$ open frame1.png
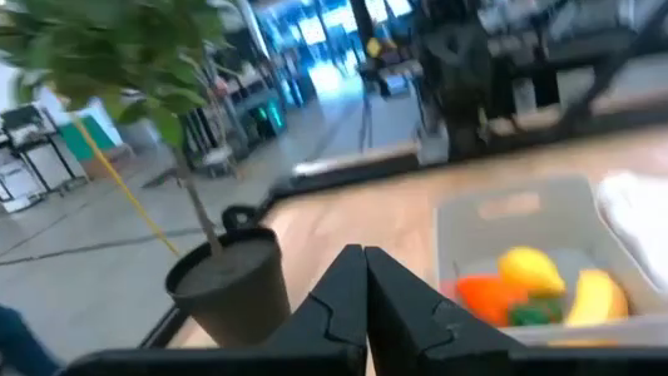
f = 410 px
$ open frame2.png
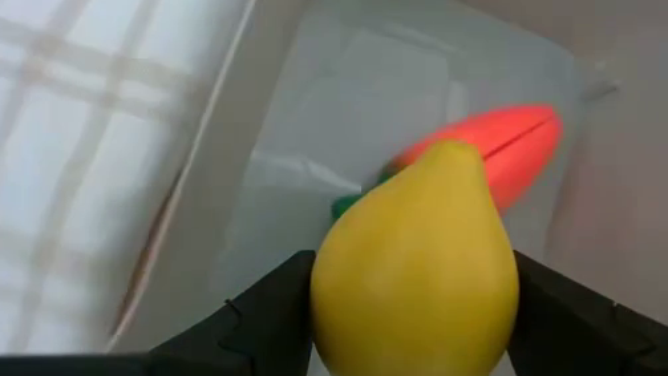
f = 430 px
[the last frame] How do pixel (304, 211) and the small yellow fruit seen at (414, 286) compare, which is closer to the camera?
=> the small yellow fruit seen at (414, 286)
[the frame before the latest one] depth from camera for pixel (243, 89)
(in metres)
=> 4.77m
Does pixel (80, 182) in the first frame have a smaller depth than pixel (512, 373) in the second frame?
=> no
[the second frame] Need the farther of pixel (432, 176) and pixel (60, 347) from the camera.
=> pixel (60, 347)
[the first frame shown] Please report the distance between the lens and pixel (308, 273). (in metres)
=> 0.52m
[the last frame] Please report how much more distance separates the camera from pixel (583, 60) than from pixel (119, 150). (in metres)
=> 0.04m
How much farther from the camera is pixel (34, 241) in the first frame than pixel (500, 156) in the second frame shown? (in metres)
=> 4.26m
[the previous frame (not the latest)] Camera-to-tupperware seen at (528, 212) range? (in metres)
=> 0.41m
